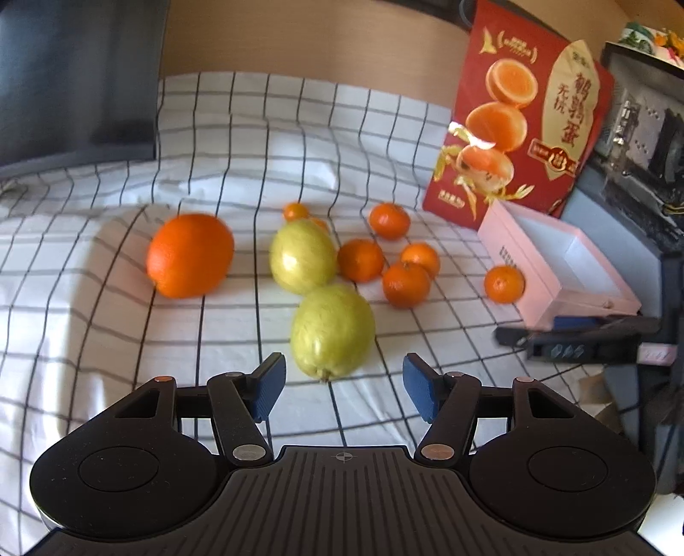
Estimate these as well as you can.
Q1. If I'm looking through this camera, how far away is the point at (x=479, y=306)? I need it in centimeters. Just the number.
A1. 32.8

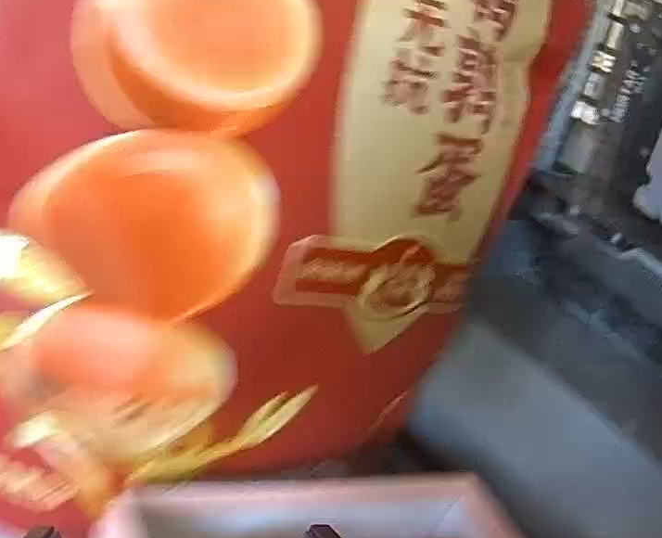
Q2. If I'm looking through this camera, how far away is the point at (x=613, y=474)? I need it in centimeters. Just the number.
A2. 34.7

